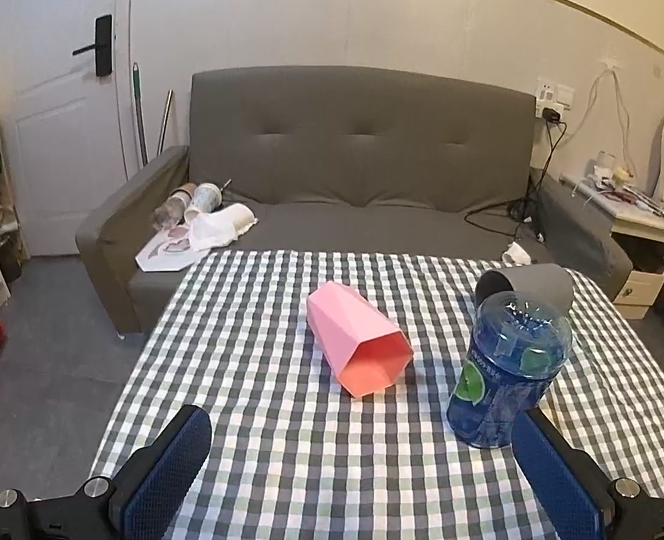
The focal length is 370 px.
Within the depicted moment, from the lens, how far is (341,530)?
193mm

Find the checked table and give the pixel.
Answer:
[351, 482]

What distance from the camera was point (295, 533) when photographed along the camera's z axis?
191 mm

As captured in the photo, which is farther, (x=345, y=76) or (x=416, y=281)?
(x=345, y=76)

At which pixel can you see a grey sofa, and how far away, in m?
(351, 177), 1.112 m

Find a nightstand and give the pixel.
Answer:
(637, 237)

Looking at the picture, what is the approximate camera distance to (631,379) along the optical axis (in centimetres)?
28.1

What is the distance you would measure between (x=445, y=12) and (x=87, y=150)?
4.528 feet

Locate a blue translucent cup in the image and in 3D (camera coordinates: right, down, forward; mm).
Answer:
(509, 368), at (107, 59, 198)

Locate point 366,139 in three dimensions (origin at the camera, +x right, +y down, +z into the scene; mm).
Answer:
(96, -396, 1060)

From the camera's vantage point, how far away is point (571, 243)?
2.936 ft

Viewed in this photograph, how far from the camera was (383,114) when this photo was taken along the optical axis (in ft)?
3.364

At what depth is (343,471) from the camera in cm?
23.1

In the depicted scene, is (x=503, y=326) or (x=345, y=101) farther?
(x=345, y=101)

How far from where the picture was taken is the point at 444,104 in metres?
1.004

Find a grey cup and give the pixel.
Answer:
(530, 285)

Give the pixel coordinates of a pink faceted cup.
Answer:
(360, 344)

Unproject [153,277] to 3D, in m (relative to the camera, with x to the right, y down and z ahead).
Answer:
(-0.428, 0.010, 0.803)

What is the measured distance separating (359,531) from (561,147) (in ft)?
4.632

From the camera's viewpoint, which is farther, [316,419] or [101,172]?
[101,172]

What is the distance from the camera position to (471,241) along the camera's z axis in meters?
0.983

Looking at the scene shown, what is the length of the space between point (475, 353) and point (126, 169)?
1432 millimetres

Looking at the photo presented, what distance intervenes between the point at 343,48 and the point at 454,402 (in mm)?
1109
